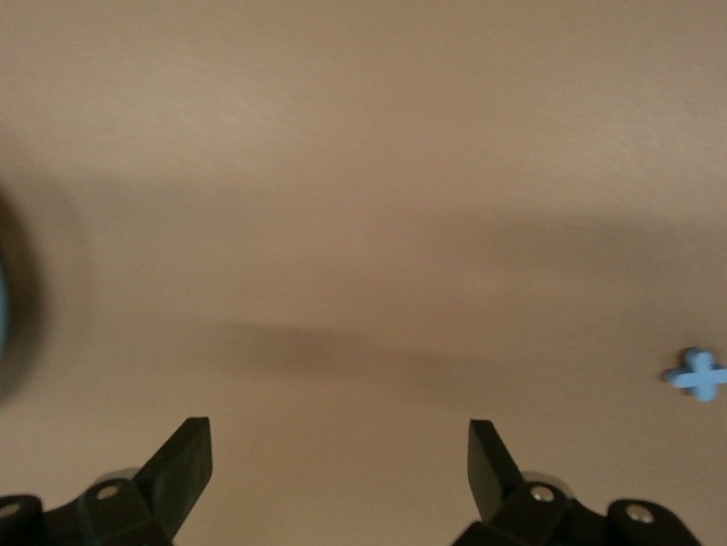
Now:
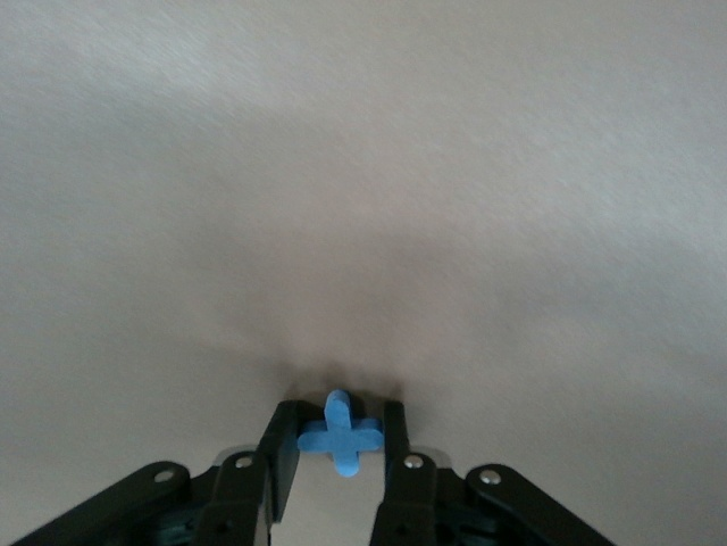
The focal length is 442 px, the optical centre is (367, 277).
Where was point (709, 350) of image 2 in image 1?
out of view
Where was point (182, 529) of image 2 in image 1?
on the gripper
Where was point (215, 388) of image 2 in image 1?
[608, 351]
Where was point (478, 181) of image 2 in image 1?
out of view
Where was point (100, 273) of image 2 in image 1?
[534, 294]
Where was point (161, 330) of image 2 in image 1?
[573, 321]
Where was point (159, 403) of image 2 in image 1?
[571, 367]
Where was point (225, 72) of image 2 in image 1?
[610, 161]
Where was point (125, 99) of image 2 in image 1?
[549, 189]
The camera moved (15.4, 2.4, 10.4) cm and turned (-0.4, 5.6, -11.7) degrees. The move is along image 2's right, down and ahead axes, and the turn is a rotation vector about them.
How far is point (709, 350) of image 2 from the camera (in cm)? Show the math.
In image 1: out of view, so can't triangulate
Depth by eye ≈ 14.6 cm
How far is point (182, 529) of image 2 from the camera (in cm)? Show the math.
In image 1: it moves with the camera, so can't triangulate
Depth by eye ≈ 10.6 cm
